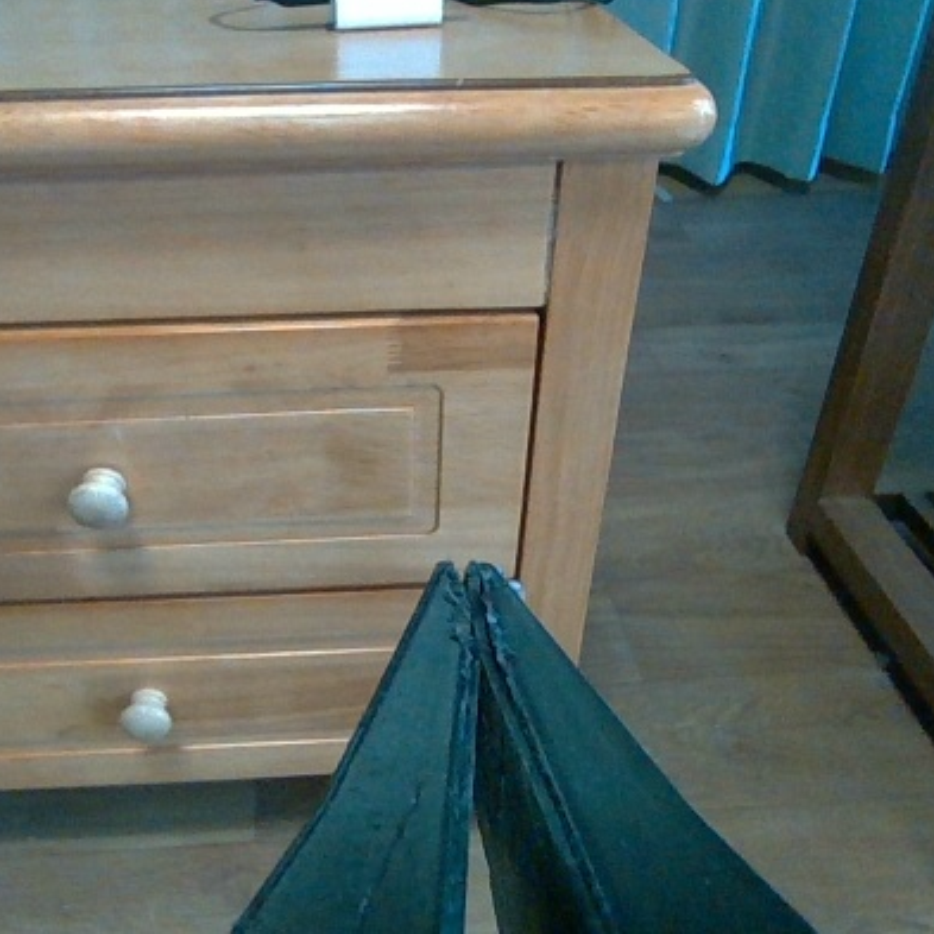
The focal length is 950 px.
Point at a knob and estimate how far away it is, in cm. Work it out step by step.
Location: (96, 505)
Edges: (67, 499), (127, 499)
Size in pixels = 127 - 67 = 60 px
Actual size ≈ 2.4 cm
Depth = focal length × actual size / size in pixels = 950 × 2.4 / 60 = 38.0 cm
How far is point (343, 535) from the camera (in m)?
0.436
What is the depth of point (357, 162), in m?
0.336
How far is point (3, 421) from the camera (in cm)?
39.3
